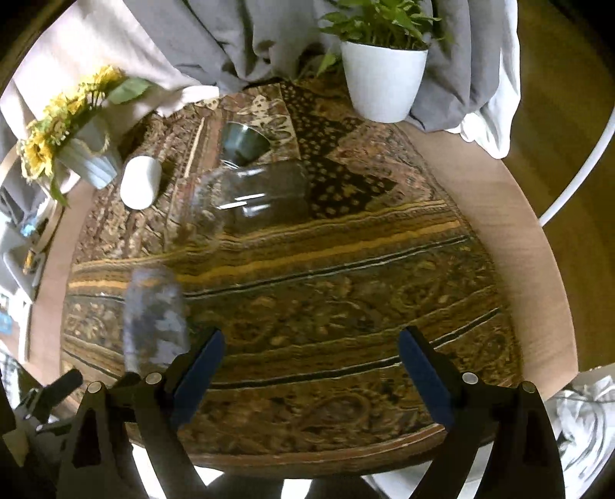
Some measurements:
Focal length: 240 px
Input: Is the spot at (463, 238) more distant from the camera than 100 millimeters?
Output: yes
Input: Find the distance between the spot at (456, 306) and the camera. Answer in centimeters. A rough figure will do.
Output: It's about 21 centimeters away.
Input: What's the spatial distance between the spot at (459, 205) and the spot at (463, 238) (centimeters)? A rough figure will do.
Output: It's about 5 centimeters.
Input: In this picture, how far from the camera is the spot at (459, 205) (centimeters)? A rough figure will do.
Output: That's 26 centimeters.
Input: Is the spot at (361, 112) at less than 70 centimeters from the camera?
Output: yes
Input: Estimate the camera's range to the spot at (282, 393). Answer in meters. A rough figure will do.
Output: 0.19 meters, roughly.
